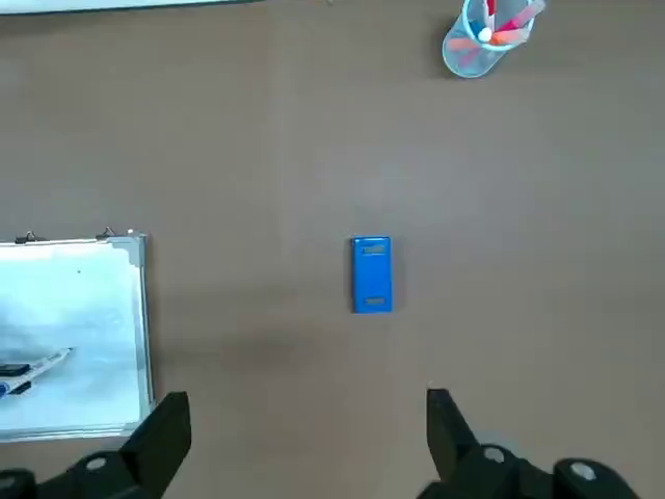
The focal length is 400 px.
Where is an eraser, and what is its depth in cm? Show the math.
Position in the image: (371, 273)
Edges: (371, 236), (371, 313)
Apparent size = 313 − 236 = 77 px
Actual size ≈ 10.9 cm
Distance from the camera = focal length × actual size ÷ apparent size = 400 × 10.9 ÷ 77 = 56.6 cm
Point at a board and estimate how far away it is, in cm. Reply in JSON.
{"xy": [83, 312], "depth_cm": 59.0}
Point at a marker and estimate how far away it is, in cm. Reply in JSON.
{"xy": [33, 367], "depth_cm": 56.9}
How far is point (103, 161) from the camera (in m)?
0.59
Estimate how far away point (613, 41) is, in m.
0.59
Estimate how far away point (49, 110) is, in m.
0.59
